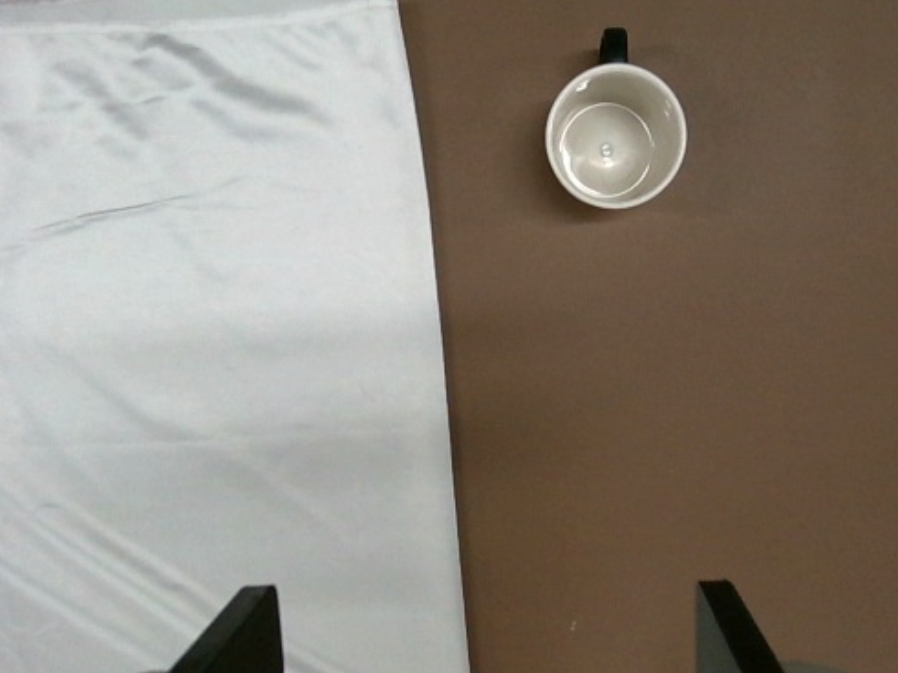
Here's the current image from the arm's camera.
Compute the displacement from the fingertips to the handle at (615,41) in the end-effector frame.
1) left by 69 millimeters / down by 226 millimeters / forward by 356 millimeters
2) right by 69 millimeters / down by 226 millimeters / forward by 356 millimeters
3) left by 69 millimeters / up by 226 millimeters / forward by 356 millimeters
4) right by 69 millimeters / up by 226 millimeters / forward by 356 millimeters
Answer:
4
